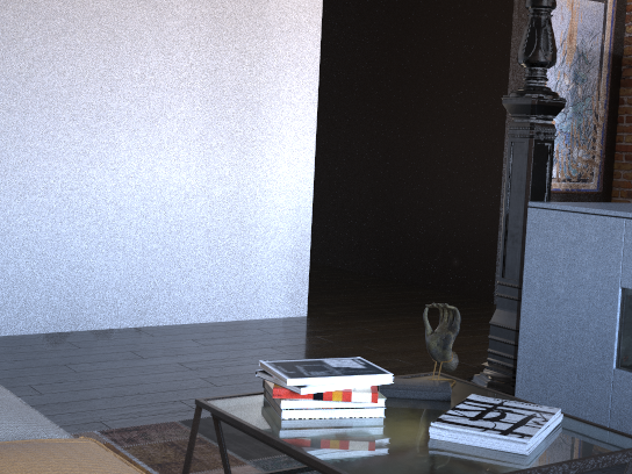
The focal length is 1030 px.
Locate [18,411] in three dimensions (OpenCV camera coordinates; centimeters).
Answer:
(-71, 41, 247)

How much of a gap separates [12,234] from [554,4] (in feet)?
9.11

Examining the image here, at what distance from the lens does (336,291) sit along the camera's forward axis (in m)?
7.16

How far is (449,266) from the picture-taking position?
7303mm

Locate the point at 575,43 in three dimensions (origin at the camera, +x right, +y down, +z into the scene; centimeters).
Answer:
(178, -133, 702)

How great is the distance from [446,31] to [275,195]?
7.21 ft

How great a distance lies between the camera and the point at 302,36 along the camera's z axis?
19.3 ft

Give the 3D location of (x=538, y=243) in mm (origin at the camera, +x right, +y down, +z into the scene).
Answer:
(869, 25, 3996)

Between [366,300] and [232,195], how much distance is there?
4.87 feet

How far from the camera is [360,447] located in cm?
214

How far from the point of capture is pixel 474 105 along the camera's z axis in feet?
23.2

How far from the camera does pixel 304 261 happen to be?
6041 millimetres

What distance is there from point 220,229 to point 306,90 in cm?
95

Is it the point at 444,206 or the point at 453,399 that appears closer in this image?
the point at 453,399

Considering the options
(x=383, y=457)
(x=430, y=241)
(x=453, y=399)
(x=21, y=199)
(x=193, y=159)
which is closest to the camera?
(x=383, y=457)

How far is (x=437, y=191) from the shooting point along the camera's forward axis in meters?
7.40

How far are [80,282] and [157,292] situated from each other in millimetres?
431

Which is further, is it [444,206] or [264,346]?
[444,206]

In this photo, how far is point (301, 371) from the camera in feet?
7.85

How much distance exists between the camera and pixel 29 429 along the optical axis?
92.2 inches

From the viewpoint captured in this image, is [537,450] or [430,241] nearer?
[537,450]

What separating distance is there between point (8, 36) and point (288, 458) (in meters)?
2.71

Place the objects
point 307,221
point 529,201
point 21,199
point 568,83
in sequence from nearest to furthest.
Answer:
point 529,201 < point 21,199 < point 307,221 < point 568,83
